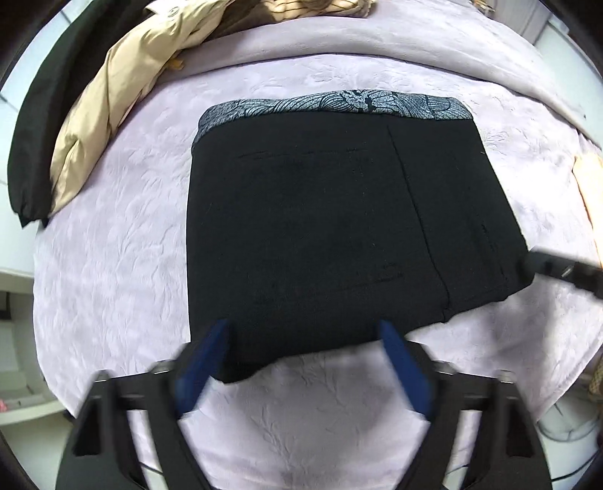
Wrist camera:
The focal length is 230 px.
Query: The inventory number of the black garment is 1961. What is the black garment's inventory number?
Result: The black garment's inventory number is 1961.
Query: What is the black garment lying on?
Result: A pale, wrinkled cloth
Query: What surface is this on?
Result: It is a surface covered with a pale, wrinkled lavender cloth.
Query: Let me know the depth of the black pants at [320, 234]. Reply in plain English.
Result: It's 13.9 centimeters away.
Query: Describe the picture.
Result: A folded black garment with a patterned grey-blue band lies on a pale wrinkled cloth, with gripper jaws in front, another dark device at the right, and more fabric at the upper left.
